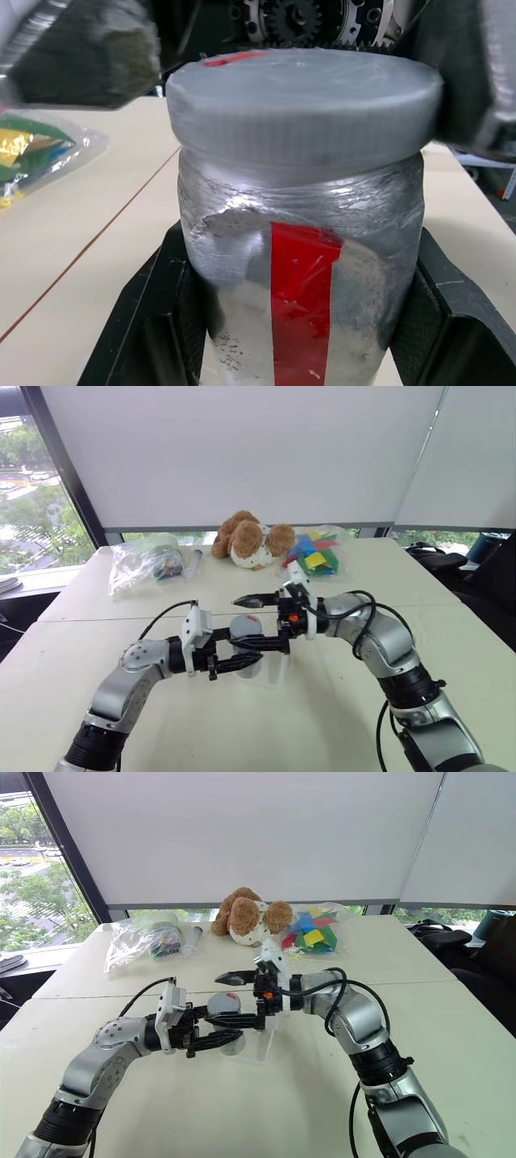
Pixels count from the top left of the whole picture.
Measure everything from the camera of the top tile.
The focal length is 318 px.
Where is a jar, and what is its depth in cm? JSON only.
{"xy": [302, 265], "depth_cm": 5.6}
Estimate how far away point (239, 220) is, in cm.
5.6
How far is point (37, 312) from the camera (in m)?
0.20
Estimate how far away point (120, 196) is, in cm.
31.3
